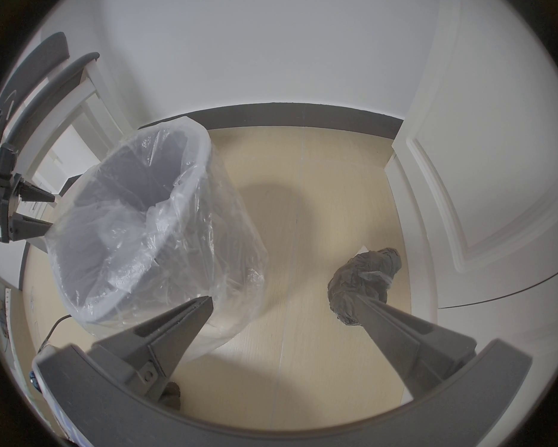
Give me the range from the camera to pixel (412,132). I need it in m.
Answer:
Around 0.239 meters.
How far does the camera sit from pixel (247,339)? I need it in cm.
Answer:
Around 23.7 centimeters.
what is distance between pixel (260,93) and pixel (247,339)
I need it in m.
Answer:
I get 0.693 meters.
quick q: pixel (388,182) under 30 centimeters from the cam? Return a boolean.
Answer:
False
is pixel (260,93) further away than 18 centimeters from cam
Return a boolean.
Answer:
True
